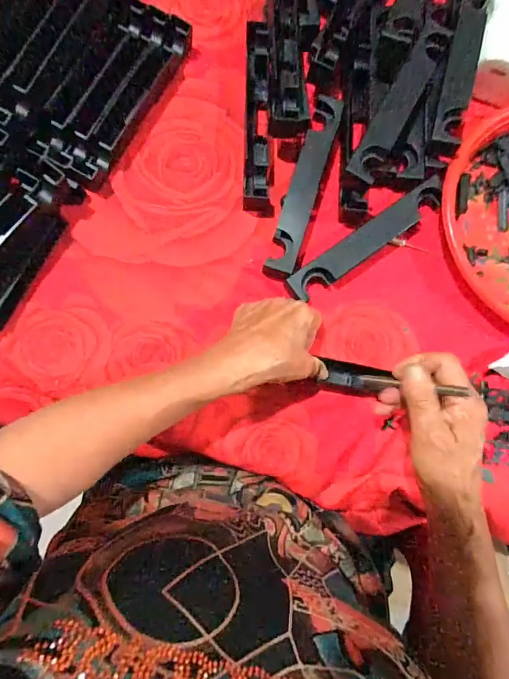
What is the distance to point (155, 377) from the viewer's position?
30.6 cm

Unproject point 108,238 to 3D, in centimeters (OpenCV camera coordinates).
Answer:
(-14.6, -10.1, 40.4)

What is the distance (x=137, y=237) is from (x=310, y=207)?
17.7cm

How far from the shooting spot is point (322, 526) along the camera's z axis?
382 millimetres

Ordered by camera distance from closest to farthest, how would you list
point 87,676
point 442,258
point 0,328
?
point 87,676
point 0,328
point 442,258

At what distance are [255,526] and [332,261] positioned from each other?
0.248m

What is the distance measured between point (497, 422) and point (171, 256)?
1.223 ft

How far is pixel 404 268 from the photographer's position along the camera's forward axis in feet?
1.399

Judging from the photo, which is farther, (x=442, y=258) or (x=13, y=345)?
(x=442, y=258)

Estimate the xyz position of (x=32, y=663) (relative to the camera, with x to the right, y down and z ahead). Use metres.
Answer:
(-0.083, 0.122, 0.152)

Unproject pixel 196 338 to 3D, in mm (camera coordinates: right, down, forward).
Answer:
(-57, -1, 401)

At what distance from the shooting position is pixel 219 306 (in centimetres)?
40.6

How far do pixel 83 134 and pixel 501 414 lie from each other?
1.636 ft

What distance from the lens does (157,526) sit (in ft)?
0.870

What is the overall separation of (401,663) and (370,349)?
0.254m

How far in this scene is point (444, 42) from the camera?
1.337ft

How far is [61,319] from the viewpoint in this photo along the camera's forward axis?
0.390 m

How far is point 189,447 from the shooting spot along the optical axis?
38.8cm

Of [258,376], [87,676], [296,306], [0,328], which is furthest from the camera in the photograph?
[0,328]

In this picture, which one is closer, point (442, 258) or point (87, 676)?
point (87, 676)

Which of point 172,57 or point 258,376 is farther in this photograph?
point 172,57

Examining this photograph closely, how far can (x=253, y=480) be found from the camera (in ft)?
1.301
